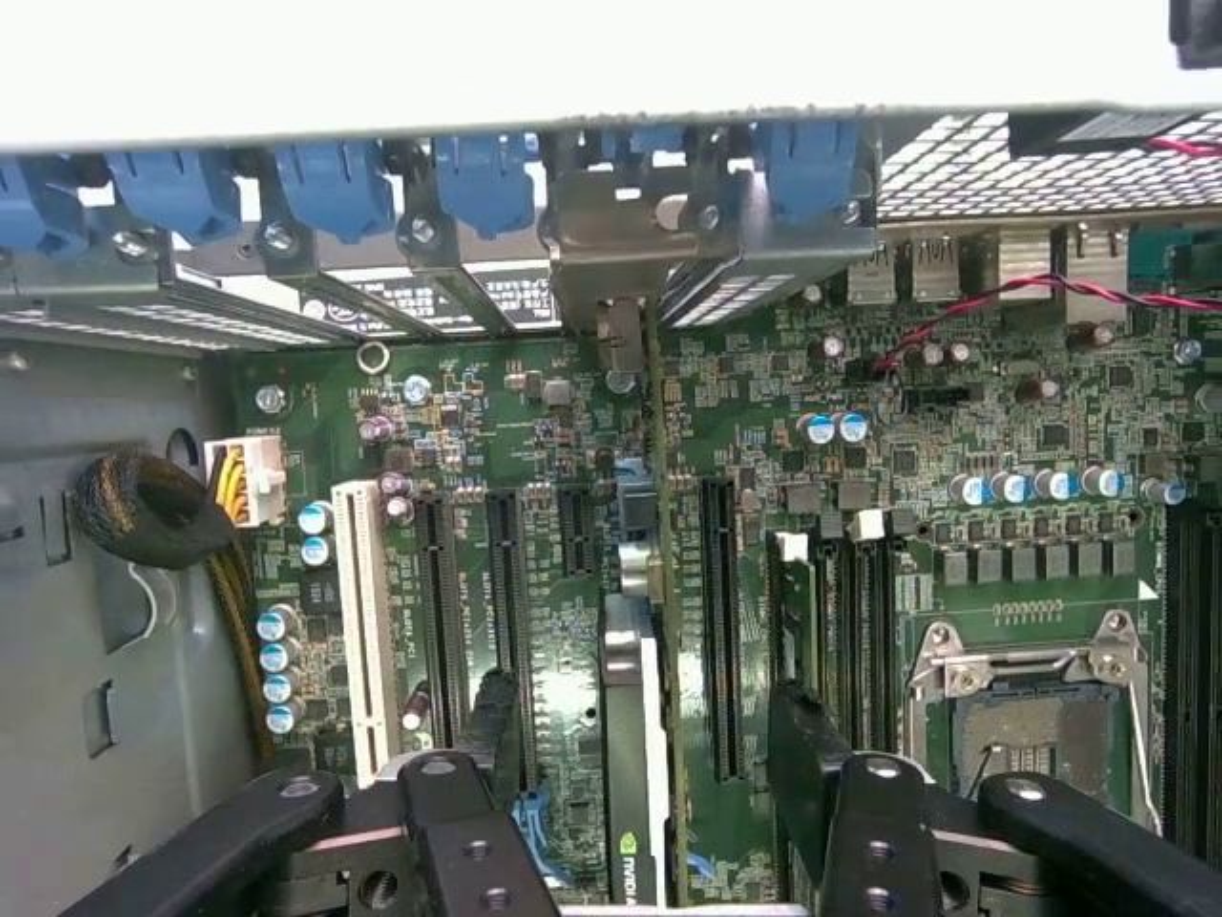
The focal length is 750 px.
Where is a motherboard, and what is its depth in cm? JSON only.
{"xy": [930, 539], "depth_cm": 22.5}
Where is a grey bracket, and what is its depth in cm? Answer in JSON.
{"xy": [426, 234], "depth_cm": 10.6}
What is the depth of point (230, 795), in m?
0.210
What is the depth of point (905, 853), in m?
0.082
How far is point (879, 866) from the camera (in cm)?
7.9
